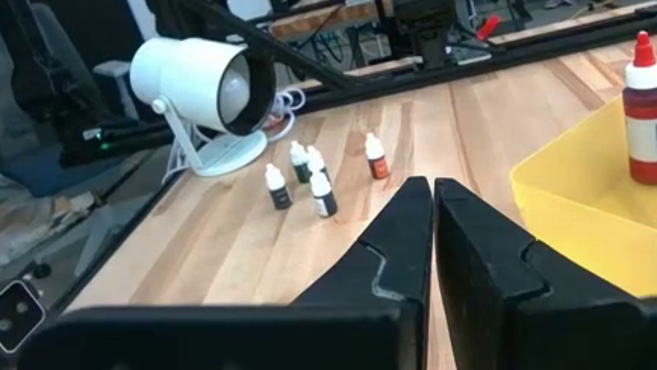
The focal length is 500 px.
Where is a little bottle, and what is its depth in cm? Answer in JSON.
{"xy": [326, 205], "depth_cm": 46.8}
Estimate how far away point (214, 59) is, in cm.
56.5
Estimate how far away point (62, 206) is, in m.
2.511
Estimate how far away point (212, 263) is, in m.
0.446
